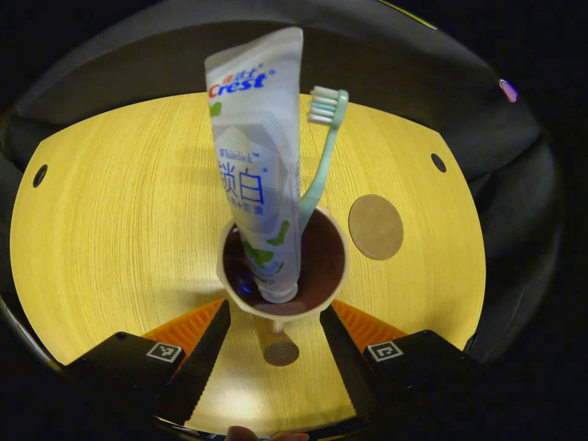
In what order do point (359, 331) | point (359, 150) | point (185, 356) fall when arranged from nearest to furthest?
point (185, 356) < point (359, 331) < point (359, 150)

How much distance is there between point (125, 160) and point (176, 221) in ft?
0.464

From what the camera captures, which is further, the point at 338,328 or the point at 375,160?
the point at 375,160

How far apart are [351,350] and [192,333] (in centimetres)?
9.1

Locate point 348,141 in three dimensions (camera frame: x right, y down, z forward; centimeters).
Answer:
(8.7, -14.1, 27.7)

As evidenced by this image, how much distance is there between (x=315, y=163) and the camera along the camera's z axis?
260 millimetres

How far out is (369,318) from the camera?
110mm

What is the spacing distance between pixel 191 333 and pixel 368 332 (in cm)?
10.4

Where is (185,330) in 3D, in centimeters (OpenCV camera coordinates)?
(-6.4, 7.5, 8.7)

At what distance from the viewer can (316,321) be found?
0.192 meters

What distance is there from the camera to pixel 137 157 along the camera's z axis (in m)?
0.188

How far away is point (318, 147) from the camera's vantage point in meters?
0.271

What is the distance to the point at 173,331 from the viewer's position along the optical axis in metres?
0.081

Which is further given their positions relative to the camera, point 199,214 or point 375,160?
point 375,160

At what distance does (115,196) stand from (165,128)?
13.5 cm

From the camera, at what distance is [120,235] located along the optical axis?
0.158m

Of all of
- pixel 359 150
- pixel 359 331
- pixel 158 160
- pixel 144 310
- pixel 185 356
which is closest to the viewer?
pixel 185 356

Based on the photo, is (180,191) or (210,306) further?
(180,191)

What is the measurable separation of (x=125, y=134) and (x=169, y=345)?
329mm

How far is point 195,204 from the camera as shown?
0.194 m

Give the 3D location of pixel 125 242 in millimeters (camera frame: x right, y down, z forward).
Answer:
(-187, 27, 158)

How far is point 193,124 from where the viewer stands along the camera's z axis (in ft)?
0.754
